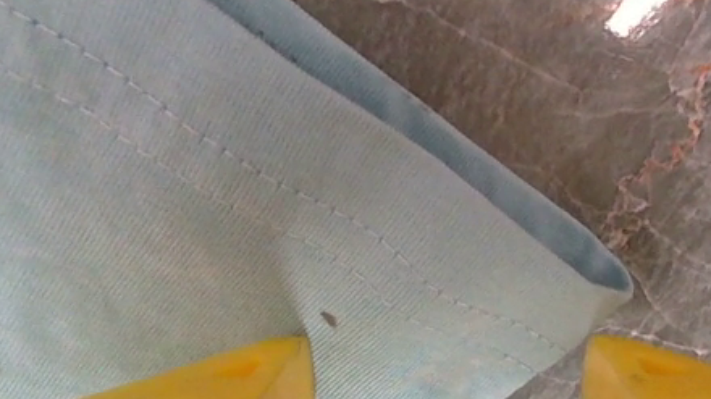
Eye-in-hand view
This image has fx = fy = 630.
The pale blue cloth located at 154,197 is on the left or the right of the end effector? -> left
To point my fingers straight at the pale blue cloth located at 154,197, up or down in my image? -> up
